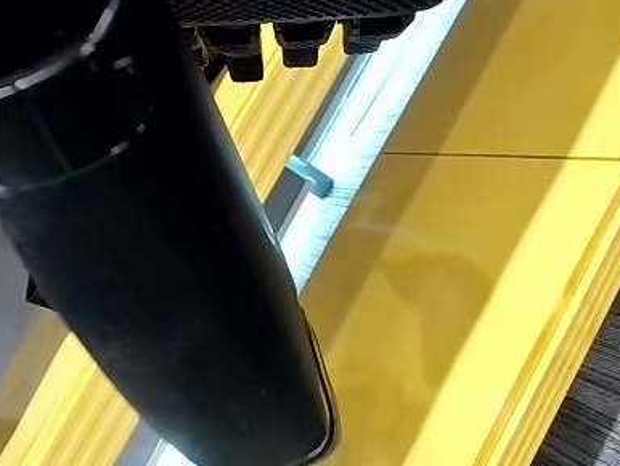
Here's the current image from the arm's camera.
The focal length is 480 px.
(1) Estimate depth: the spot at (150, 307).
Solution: roughly 6.1 centimeters
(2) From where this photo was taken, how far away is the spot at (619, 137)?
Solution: roughly 47.4 centimeters
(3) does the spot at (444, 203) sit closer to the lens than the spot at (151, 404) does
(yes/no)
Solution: no
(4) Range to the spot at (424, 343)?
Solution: roughly 53.7 centimeters
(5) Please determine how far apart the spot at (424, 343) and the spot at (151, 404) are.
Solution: roughly 49.5 centimeters
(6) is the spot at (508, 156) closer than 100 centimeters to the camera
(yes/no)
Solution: yes
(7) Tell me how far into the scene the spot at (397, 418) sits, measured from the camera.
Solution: roughly 51.6 centimeters
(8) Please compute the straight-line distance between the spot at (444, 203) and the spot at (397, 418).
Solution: roughly 26.5 centimeters
